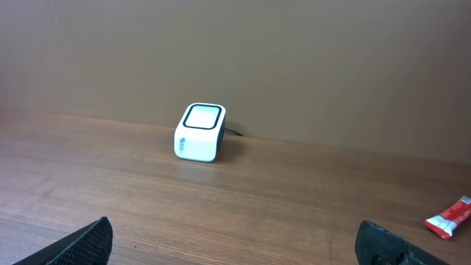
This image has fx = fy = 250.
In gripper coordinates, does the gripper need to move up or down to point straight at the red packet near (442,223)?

Down.

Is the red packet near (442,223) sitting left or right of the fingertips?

Right.

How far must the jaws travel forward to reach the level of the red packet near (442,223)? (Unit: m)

About 0.215 m.

